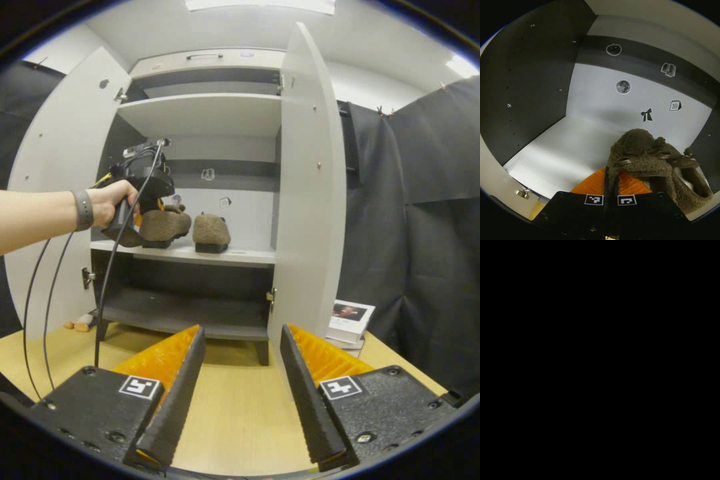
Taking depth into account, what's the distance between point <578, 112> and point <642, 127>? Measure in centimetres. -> Approx. 20.6 cm
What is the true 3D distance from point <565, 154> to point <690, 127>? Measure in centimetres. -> Approx. 38.5 cm
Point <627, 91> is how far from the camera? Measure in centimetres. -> Approx. 26.5 cm
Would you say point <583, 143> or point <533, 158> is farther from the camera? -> Point <583, 143>
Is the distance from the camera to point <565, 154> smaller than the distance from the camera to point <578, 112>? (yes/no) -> Yes
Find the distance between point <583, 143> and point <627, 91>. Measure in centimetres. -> Approx. 18.8 cm
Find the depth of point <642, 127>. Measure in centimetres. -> Approx. 30.5 cm
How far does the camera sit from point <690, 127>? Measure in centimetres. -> Approx. 26.4 cm
